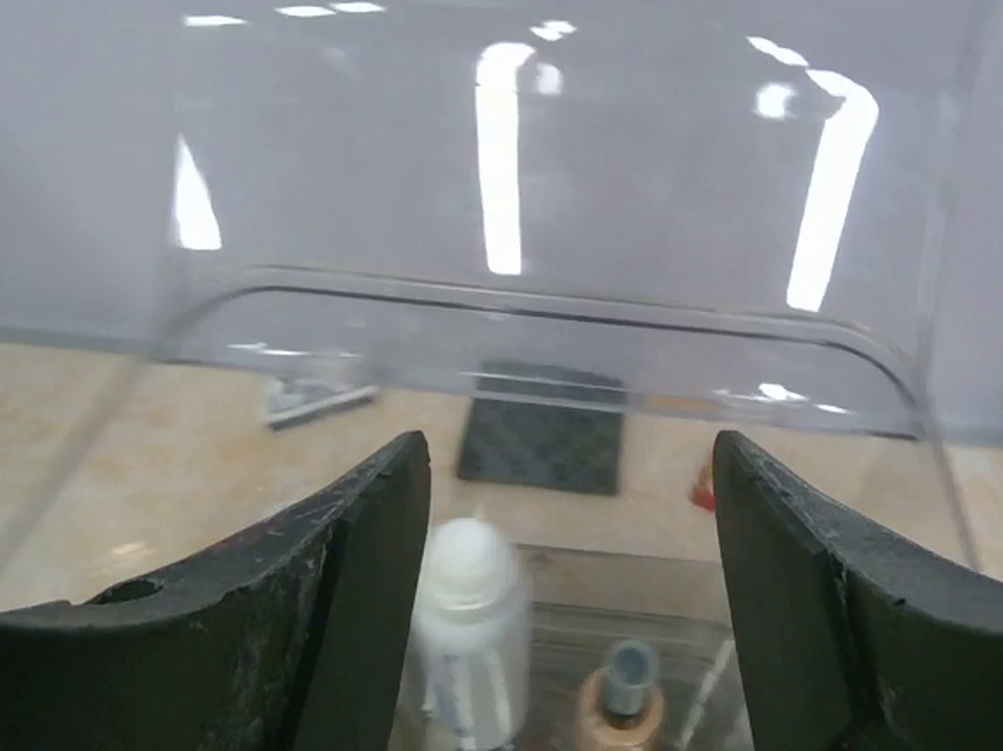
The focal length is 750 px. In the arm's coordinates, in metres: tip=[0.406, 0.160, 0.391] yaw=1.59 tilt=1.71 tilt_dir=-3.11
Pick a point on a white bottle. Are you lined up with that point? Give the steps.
White bottle: at (471, 605)
Where the gripper would land if it went straight down: below the picture
Error right in the picture ≈ -0.029 m
Error up in the picture ≈ 0.033 m
Picture right, in the arm's axes = (cos(yaw), sin(yaw)) = (cos(1.59), sin(1.59)) = (-0.019, 1.000)
Picture up, in the arm's axes = (-sin(yaw), cos(yaw)) = (-1.000, -0.019)
Move = error right × picture right + error up × picture up = -0.029 × (-0.019, 1.000) + 0.033 × (-1.000, -0.019) = (-0.032, -0.030) m
Target = tip + move = (0.406, 0.160) + (-0.032, -0.030) = (0.374, 0.130) m
Distance to move = √((-0.032)² + (-0.030)²) = 0.044 m
Lined up (within 0.02 m)? 0.044 ≥ 0.02, so no
